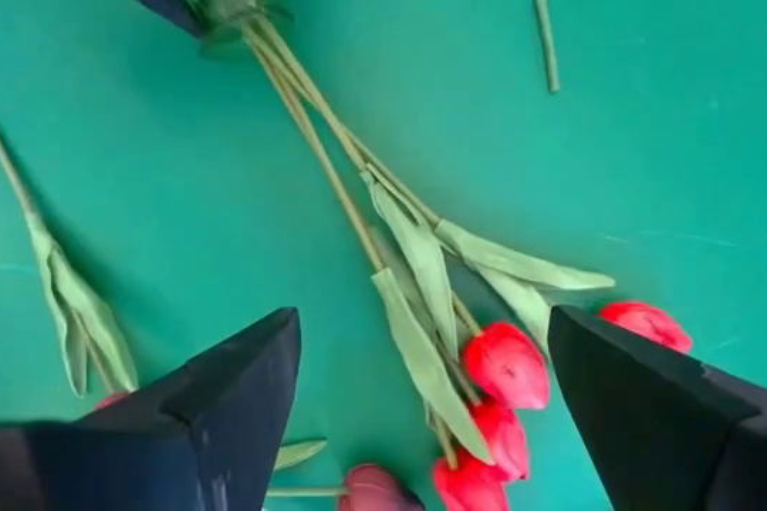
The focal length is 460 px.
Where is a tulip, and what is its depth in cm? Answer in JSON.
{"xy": [635, 317], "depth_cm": 23.2}
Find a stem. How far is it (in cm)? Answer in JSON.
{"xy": [556, 80], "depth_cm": 24.9}
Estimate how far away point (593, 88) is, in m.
0.250
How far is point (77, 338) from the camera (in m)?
0.261
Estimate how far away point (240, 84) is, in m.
0.258
